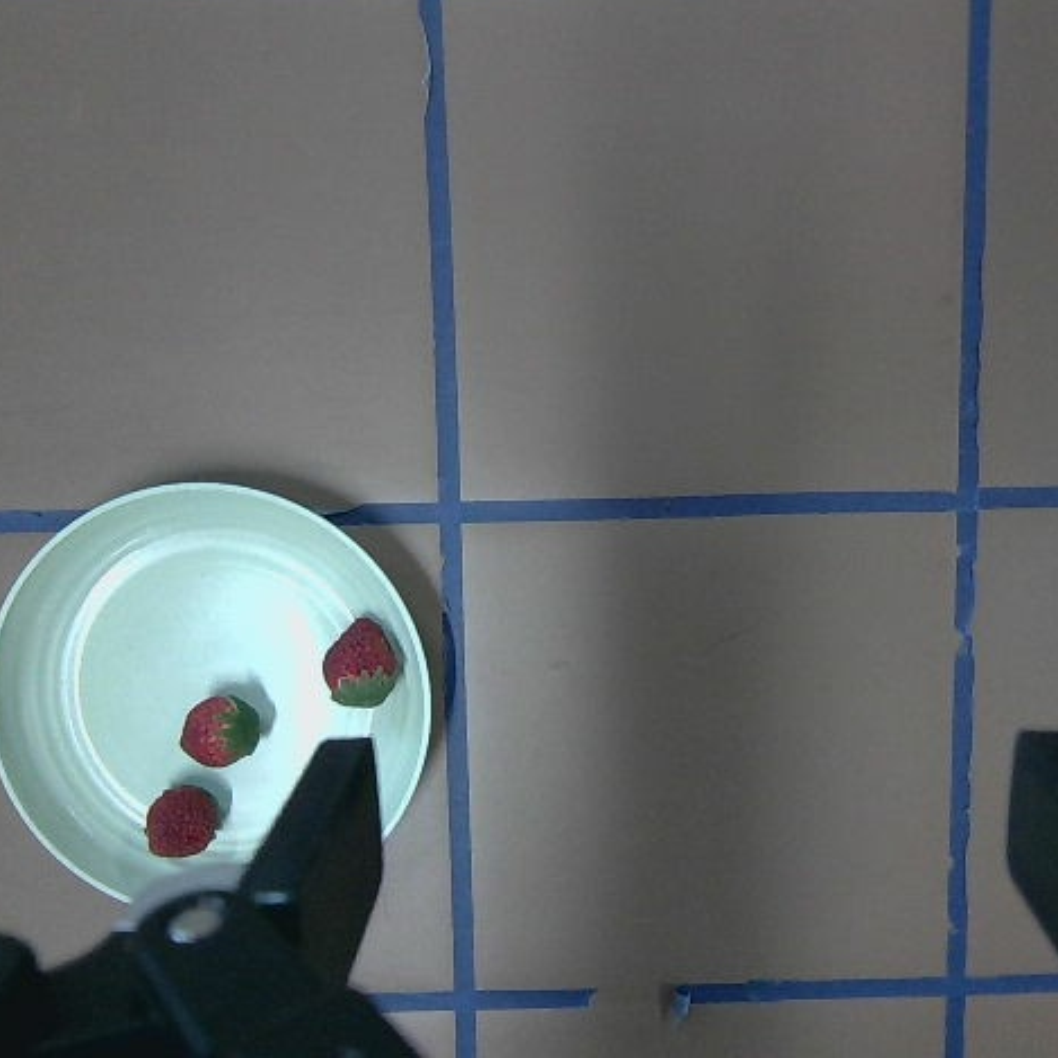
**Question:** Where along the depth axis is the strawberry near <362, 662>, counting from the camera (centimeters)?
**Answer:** 46 centimeters, roughly.

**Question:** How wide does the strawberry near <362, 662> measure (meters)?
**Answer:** It measures about 0.04 meters.

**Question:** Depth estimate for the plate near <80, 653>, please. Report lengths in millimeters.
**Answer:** Looks like 477 millimeters.

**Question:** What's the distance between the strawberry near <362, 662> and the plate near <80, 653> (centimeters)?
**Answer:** roughly 13 centimeters

